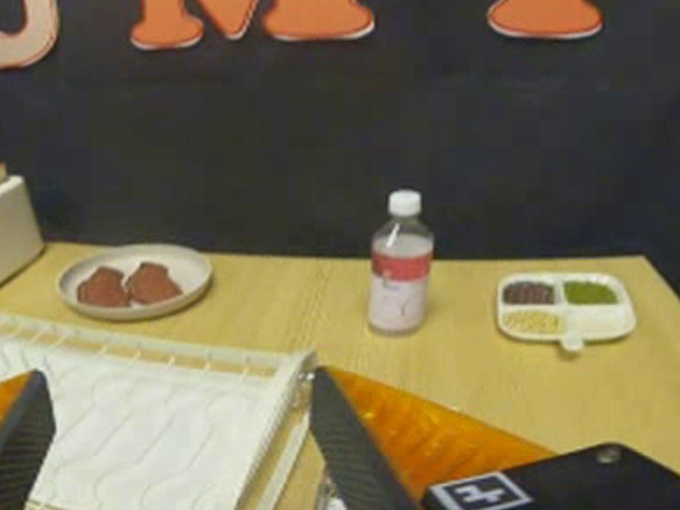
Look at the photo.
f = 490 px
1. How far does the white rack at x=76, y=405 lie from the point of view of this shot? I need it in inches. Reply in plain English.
From the lens, the white rack at x=76, y=405 is about 16.7 in away.
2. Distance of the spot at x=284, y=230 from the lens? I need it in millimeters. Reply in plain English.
Looking through the camera, the spot at x=284, y=230 is about 774 mm away.
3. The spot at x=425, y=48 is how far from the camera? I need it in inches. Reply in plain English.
The distance between the lens and the spot at x=425, y=48 is 25.7 in.
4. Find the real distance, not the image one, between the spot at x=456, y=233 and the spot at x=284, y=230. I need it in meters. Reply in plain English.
A straight line from the spot at x=456, y=233 to the spot at x=284, y=230 would be 0.277 m long.
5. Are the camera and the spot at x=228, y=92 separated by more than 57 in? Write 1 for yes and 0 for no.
0
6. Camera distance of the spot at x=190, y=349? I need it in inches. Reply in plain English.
The spot at x=190, y=349 is at a depth of 19.7 in.
